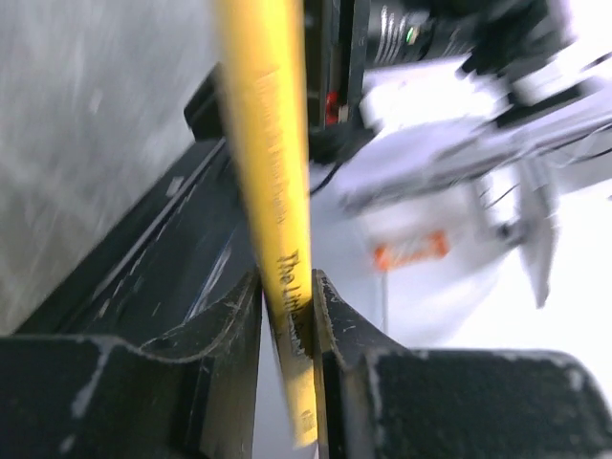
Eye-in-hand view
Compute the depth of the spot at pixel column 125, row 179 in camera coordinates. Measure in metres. 0.289 m
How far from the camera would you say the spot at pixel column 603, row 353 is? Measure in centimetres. 81.7 cm
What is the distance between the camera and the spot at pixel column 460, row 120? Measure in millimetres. 467 mm
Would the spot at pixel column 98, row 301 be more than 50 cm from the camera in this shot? no
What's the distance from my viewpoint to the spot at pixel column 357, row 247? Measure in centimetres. 86.3 cm
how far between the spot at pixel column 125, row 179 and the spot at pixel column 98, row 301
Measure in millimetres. 100 mm
